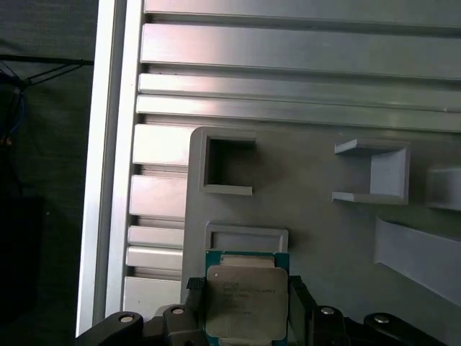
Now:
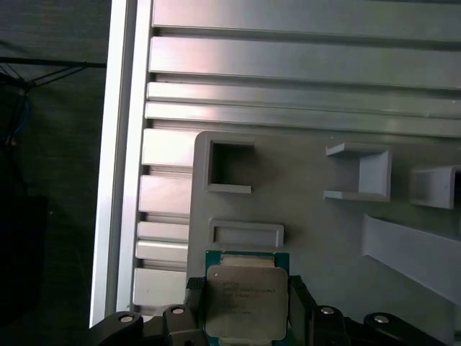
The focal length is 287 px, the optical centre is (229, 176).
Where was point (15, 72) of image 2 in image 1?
[11, 70]
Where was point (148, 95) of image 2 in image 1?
[140, 88]
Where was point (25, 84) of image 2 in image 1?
[21, 83]
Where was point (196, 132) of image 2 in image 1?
[192, 128]
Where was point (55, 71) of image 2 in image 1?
[52, 68]
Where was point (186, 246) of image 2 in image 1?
[180, 253]
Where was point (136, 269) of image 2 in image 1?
[126, 278]
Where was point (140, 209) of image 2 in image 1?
[130, 212]
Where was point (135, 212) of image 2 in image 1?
[126, 215]
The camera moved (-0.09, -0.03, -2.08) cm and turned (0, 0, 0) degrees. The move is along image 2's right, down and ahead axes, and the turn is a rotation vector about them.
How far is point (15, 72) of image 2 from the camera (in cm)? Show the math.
Same point in image 1: (11, 70)
Lens distortion: small
With the camera's turn undone = (11, 70) rotated by (0, 0, 0) degrees = (11, 70)
Disparity in x = 11 - 15 = -4 px, too small to triangulate
Depth by eye ≈ 99.6 cm
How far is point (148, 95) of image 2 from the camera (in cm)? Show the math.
Same point in image 1: (140, 88)
Lens distortion: small
With the camera's turn undone = (140, 88) rotated by (0, 0, 0) degrees = (140, 88)
Disparity in x = 140 - 148 = -8 px, too small to triangulate
Depth by eye ≈ 24.5 cm
